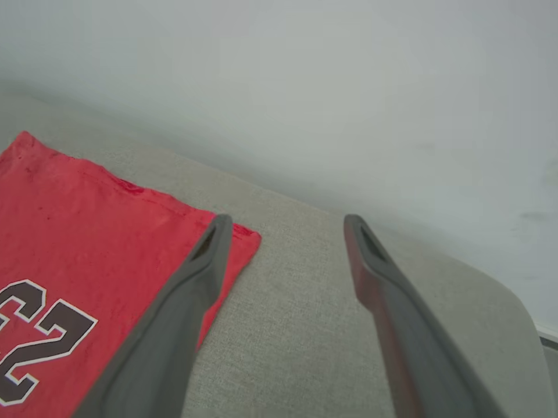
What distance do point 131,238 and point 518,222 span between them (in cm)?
56.1

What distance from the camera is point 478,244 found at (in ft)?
1.643

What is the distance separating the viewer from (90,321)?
249mm

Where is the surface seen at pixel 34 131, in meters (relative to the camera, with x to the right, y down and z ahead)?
(-0.344, -0.109, 0.392)

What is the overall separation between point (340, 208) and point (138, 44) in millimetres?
441

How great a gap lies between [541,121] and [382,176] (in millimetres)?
209

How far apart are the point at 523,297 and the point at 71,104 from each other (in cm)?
103.8

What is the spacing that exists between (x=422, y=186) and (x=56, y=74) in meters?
0.710

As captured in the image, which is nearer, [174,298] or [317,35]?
[174,298]

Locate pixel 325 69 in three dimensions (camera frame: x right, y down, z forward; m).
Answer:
(0.062, -0.186, 0.372)

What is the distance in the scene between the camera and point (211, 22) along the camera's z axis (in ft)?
1.236

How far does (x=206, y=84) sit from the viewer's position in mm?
450

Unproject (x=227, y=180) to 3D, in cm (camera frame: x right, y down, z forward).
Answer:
(-7.1, -4.0, 39.6)

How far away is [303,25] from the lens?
343mm

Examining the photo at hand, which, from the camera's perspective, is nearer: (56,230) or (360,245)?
(360,245)

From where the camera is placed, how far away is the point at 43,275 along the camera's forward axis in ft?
0.873

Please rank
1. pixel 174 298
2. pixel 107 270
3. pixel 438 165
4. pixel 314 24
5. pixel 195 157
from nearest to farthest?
pixel 174 298 < pixel 107 270 < pixel 314 24 < pixel 438 165 < pixel 195 157

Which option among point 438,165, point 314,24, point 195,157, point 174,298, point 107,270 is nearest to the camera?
point 174,298

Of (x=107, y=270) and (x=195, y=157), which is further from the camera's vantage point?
(x=195, y=157)

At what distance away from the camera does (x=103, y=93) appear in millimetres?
536

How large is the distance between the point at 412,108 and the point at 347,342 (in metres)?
0.302

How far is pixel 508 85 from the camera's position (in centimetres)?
31.3

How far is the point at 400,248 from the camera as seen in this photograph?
382mm
